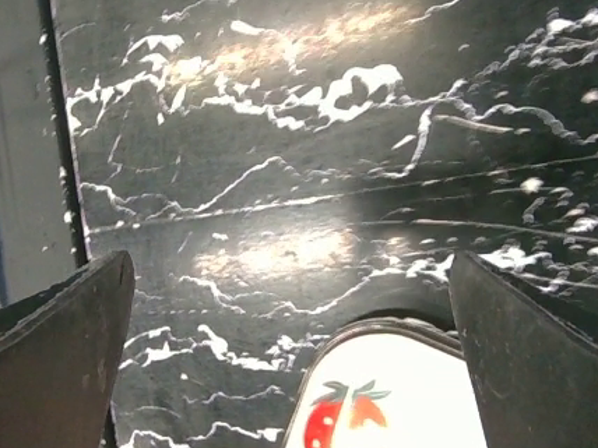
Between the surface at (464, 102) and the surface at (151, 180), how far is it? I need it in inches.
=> Roughly 7.1 inches.
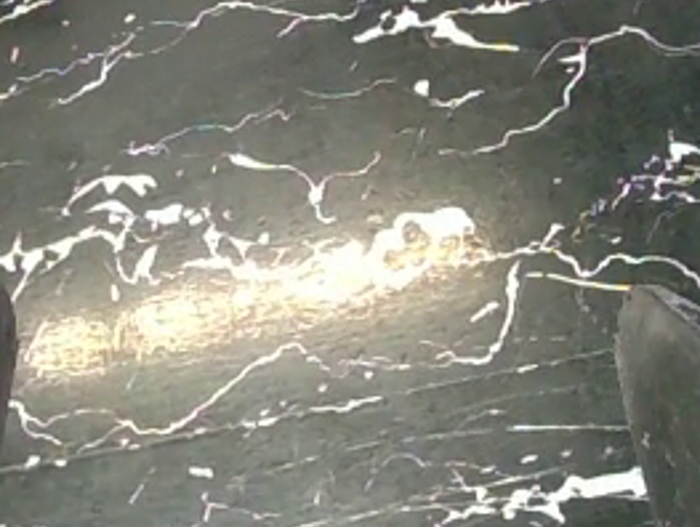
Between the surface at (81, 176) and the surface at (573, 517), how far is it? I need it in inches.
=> Roughly 9.0 inches.
